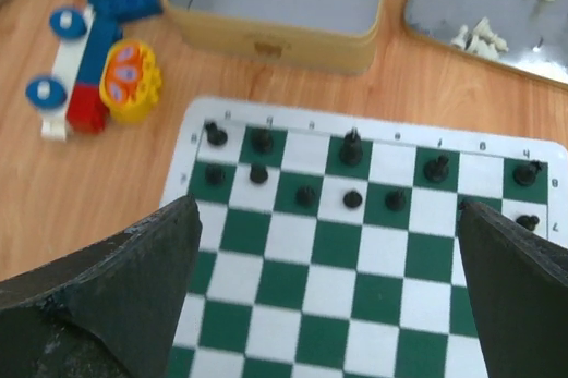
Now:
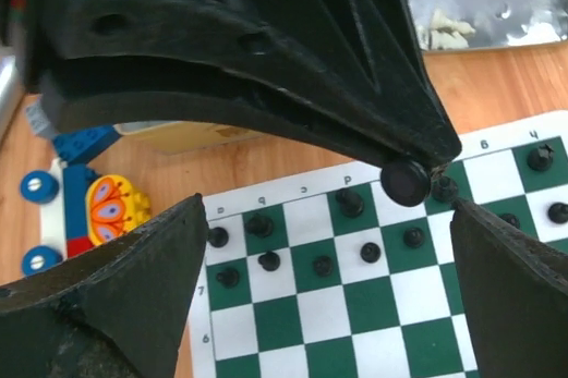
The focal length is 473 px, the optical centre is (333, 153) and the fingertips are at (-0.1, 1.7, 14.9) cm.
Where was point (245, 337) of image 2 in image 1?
[211, 234]
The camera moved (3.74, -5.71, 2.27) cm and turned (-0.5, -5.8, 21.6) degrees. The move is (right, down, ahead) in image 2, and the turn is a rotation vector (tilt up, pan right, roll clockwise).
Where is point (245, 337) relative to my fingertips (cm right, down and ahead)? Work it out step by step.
Same point in image 1: (211, 234)
Lens distortion: small
With the camera's turn undone = (211, 234) rotated by (0.5, 5.8, -21.6) degrees = (297, 258)
Parallax in y = 258 − 337 = -79 px
Pixels from centre = 258 − 153 = 105 px
Depth = (focal length × move down − pixels from centre × move ahead) / parallax = (473 × (-5.71) − 105 × 2.27) / (-79) = (-2700.83 − 238.35) / (-79) = -2939.18 / (-79) = 37.2 cm
Right of the camera = (x − centre x) × depth / focal length = (245 − 333) × 37.2 / 473 = -6.9 cm
Down from the camera = (y − centre y) × depth / focal length = (337 − 153) × 37.2 / 473 = 14.5 cm
Offset = (right, down, depth) − fingertips = (-6.9, 14.5, 37.2) − (-0.1, 1.7, 14.9) = (-6.8, 12.8, 22.3) cm
Between the fingers? no
